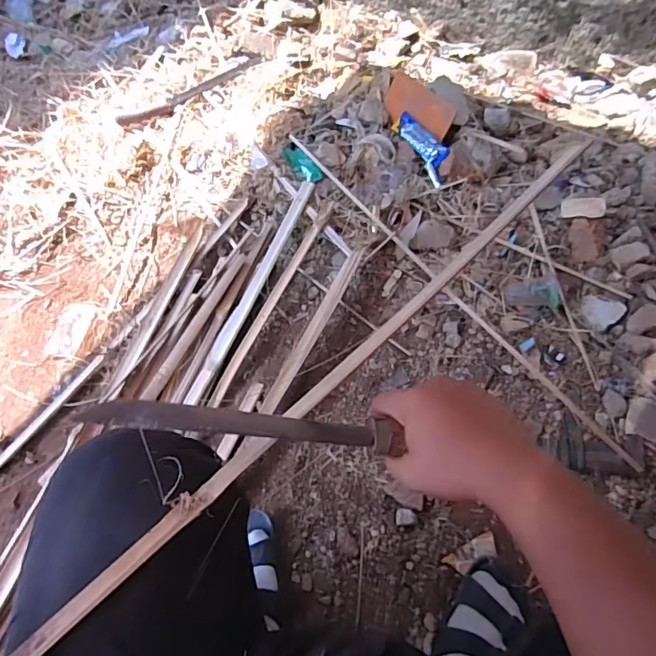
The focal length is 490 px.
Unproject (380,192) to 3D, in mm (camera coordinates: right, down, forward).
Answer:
(112, -290, 1046)

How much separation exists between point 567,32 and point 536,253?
654 mm

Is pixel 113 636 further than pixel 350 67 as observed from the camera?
No

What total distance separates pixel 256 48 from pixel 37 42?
2.195 feet

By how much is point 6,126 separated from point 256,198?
0.644 metres

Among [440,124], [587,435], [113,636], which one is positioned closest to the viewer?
[113,636]

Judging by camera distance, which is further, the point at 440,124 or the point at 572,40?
the point at 572,40

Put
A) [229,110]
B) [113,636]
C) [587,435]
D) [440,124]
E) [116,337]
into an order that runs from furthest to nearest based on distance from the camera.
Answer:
[229,110] > [440,124] > [116,337] > [587,435] > [113,636]

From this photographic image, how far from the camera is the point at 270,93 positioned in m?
1.182

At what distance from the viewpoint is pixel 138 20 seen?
1454mm

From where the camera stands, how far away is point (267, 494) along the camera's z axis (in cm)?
78.9

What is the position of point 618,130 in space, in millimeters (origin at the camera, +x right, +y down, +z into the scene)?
(688, -468, 1156)

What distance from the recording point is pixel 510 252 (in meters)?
0.989

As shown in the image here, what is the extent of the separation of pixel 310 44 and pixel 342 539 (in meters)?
1.265

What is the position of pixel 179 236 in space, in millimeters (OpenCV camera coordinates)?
(-331, -204, 1087)

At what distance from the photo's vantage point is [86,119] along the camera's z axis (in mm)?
1189

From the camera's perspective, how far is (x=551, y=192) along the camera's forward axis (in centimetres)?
101.8

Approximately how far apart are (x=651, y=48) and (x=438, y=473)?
4.247 feet

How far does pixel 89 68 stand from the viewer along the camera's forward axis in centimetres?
128.5

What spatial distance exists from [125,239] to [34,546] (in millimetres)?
834

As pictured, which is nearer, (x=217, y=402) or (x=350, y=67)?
(x=217, y=402)

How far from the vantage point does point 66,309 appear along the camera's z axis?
1002 mm

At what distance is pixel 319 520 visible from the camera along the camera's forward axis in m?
0.773
